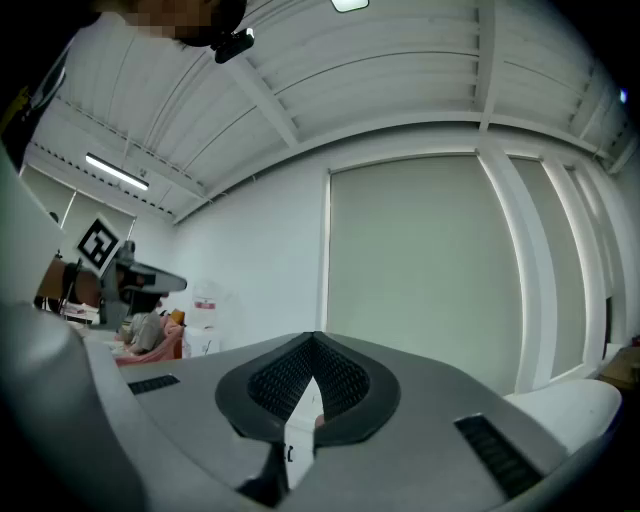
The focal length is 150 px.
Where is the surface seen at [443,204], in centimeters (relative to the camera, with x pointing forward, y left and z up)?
(98.2, -101.3, 41.7)

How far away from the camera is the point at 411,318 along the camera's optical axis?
2.883ft

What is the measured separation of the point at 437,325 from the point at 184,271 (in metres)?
3.284

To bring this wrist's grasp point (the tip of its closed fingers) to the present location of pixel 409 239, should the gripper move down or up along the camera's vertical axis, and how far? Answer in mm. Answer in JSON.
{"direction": "up", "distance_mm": 178}

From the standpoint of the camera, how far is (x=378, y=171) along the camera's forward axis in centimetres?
129.9

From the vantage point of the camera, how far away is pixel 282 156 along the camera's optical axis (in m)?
1.465

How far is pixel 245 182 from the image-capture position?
190.2 cm

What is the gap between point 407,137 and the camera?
3.579 feet

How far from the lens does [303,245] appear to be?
3.883ft

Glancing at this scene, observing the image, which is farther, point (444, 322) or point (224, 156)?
point (224, 156)

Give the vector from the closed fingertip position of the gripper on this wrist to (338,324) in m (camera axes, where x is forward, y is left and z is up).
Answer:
(0.951, -0.158, -0.453)

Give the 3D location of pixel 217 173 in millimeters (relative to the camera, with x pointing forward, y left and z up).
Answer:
(1828, 1481, 1220)

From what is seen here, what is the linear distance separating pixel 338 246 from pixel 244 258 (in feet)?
3.091

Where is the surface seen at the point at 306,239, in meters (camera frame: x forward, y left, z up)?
(1.191, 0.092, 0.132)

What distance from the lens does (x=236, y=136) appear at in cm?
130.1

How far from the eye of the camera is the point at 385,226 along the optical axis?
1.131 meters

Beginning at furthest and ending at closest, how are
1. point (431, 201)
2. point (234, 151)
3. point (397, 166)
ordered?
point (234, 151) > point (397, 166) > point (431, 201)

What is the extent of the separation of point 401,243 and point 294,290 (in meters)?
0.875

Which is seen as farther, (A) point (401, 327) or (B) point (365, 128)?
(B) point (365, 128)

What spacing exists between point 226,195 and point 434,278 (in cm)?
273.4

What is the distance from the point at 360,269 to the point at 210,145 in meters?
2.179

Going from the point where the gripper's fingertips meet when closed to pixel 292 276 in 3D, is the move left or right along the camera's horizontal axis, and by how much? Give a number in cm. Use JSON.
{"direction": "left", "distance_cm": 18.9}

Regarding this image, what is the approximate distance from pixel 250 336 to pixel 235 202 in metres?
1.682

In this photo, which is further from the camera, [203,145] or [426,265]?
[203,145]

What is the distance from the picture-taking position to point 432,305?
84.7cm

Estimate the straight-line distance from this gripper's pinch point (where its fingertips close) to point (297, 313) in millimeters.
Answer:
1009

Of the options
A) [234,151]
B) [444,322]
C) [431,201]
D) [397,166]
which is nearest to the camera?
[444,322]
